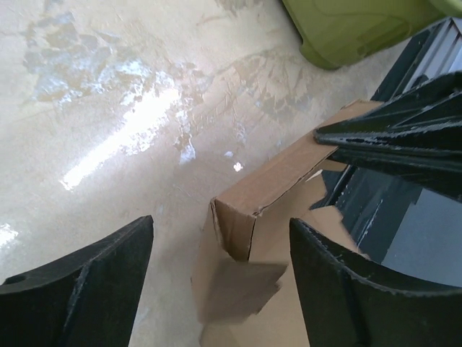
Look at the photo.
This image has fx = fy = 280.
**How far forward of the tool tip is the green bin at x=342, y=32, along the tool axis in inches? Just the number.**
10.0

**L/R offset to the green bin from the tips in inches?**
5.2 to the right

